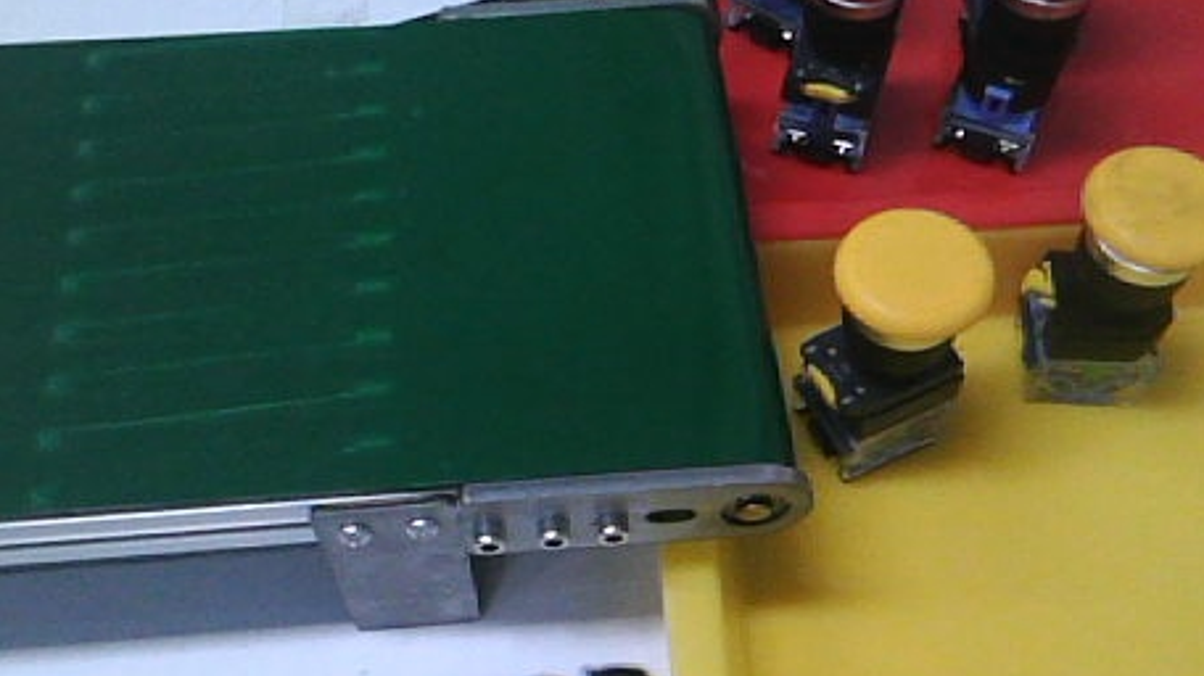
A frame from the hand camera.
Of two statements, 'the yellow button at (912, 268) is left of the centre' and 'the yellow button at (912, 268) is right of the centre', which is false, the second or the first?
The first
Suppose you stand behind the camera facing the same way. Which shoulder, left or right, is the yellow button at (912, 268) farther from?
Left
